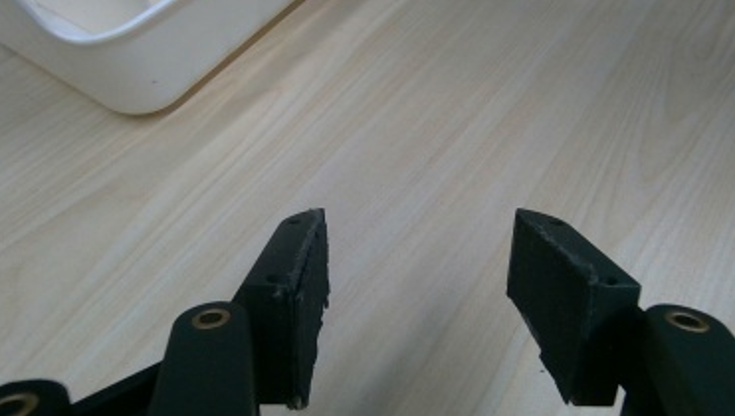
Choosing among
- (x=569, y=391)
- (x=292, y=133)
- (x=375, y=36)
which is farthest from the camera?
(x=375, y=36)

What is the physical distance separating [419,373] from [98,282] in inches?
4.97

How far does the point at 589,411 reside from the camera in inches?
5.42

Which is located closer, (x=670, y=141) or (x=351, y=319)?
(x=351, y=319)

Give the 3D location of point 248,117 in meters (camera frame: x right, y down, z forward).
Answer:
(-0.057, -0.043, 0.208)

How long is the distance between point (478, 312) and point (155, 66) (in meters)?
0.165

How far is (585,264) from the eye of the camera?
0.242 feet

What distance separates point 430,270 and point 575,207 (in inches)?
2.73

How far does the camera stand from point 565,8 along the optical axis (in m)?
0.247

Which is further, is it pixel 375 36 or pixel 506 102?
pixel 375 36

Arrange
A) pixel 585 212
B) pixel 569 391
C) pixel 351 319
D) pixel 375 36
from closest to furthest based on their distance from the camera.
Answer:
1. pixel 569 391
2. pixel 351 319
3. pixel 585 212
4. pixel 375 36

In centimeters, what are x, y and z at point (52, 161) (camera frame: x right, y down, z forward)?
(-14.2, -2.1, 19.7)

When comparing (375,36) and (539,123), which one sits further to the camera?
(375,36)

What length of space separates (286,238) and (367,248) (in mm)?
85

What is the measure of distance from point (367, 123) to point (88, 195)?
127mm

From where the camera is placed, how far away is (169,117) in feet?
0.686

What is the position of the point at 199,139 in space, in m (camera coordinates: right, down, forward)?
(-0.078, -0.032, 0.202)

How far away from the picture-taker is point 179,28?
182 millimetres

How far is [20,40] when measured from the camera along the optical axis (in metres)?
0.199

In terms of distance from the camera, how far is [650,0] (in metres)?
0.250

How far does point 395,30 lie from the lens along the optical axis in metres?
0.239

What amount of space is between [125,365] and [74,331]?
0.99 inches

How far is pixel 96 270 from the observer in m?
0.169
